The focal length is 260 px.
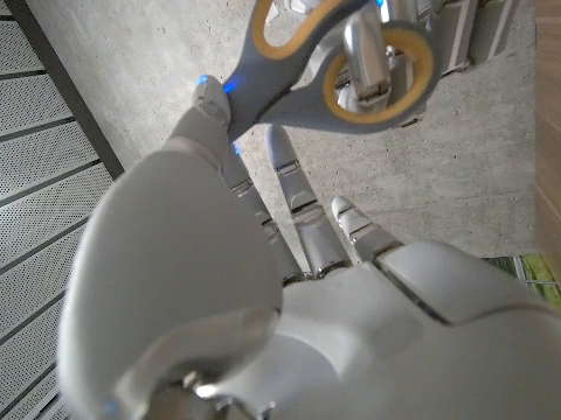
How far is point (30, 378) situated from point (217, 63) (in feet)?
4.243

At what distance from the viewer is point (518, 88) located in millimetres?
634

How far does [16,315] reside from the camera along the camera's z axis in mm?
903

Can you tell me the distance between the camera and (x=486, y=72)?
2.100 feet

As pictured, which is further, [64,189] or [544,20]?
[64,189]

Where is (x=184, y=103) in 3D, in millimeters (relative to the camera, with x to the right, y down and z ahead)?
(-376, -380, 983)

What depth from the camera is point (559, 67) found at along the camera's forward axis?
509mm

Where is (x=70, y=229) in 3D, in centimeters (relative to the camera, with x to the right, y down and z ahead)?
(-94.7, 7.9, 108.9)

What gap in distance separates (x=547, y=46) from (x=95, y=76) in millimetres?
1445

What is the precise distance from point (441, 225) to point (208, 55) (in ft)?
2.938

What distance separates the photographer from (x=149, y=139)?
114.0 cm

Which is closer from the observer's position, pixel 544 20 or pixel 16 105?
pixel 544 20

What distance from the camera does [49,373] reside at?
96.3 centimetres

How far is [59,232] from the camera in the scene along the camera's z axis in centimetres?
105.1

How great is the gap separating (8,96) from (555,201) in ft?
5.833

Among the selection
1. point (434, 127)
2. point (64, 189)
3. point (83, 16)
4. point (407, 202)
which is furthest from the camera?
point (64, 189)

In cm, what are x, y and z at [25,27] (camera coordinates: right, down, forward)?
(-110.0, -72.4, 103.9)

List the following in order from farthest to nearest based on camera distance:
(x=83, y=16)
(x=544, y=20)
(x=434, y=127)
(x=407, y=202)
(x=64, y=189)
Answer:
1. (x=64, y=189)
2. (x=83, y=16)
3. (x=407, y=202)
4. (x=434, y=127)
5. (x=544, y=20)

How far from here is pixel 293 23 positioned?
0.757 meters

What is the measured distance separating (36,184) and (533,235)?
172.9cm

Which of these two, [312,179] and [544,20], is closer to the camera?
[544,20]

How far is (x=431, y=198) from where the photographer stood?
81.2 cm

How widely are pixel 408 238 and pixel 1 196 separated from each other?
4.936 ft
